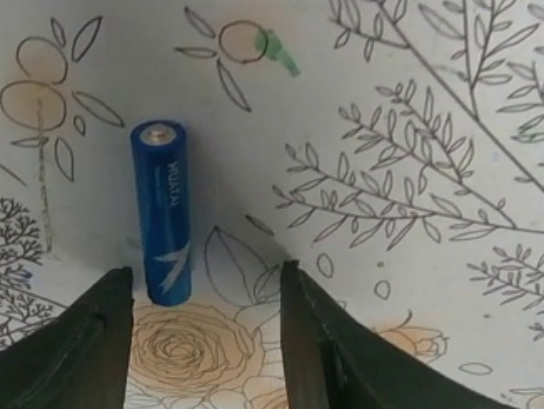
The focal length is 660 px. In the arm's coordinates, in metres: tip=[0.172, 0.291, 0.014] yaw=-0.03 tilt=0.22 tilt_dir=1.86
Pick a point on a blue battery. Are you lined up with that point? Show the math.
Blue battery: pixel (162, 211)
Spot straight below the gripper: (207, 275)
Error right in the picture ≈ -0.008 m
Error up in the picture ≈ 0.026 m
Picture right, in the arm's axes = (cos(yaw), sin(yaw)) = (cos(-0.03), sin(-0.03)) = (1.000, -0.030)
Picture up, in the arm's axes = (-sin(yaw), cos(yaw)) = (0.030, 1.000)
Move = error right · picture right + error up · picture up = -0.008 · (1.000, -0.030) + 0.026 · (0.030, 1.000) = (-0.007, 0.026) m
New position = tip + move = (0.172, 0.291) + (-0.007, 0.026) = (0.165, 0.317) m
Length of the move = √((-0.007)² + 0.026²) = 0.027 m
Lined up (within 0.02 m)? 0.027 ≥ 0.02, so no
